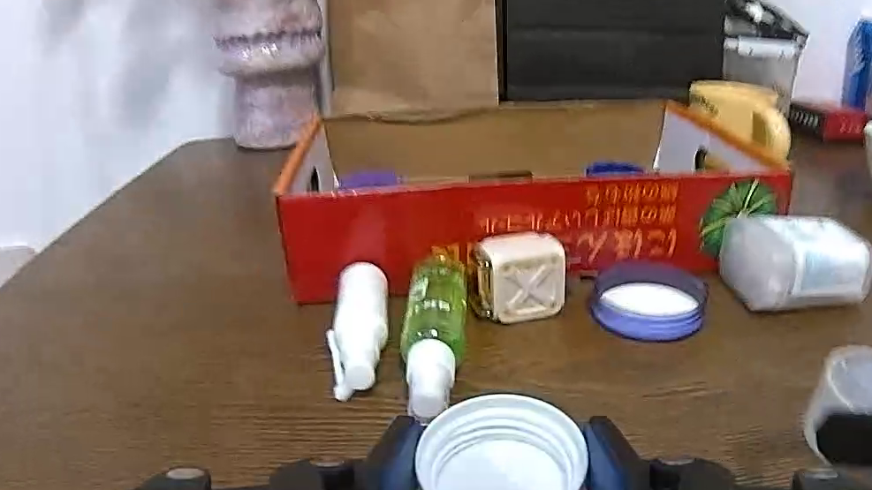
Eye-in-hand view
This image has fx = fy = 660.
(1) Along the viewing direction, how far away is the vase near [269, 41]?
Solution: ~26in
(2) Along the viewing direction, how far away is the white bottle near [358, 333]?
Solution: ~12in
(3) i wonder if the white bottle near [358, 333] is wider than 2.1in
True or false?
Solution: false
